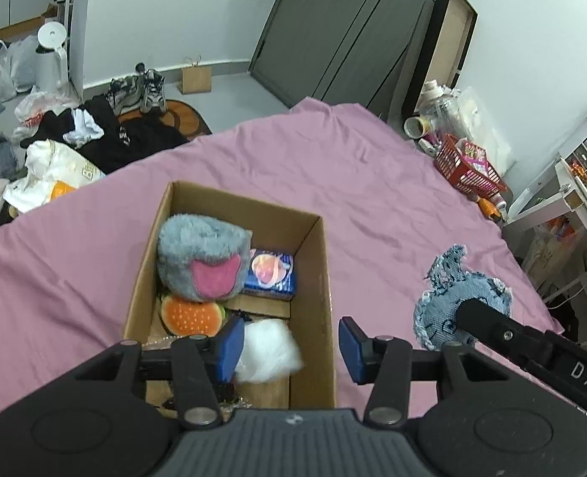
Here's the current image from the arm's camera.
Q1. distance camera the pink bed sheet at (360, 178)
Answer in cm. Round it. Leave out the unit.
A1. 51

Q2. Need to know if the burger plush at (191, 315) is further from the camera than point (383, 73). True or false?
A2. False.

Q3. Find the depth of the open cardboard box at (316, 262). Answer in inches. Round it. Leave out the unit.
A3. 11

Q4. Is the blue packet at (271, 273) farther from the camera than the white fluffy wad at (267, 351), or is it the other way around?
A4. blue packet

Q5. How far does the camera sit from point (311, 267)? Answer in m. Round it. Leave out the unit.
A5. 0.30

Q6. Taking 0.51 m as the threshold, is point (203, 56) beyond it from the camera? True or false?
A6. True.

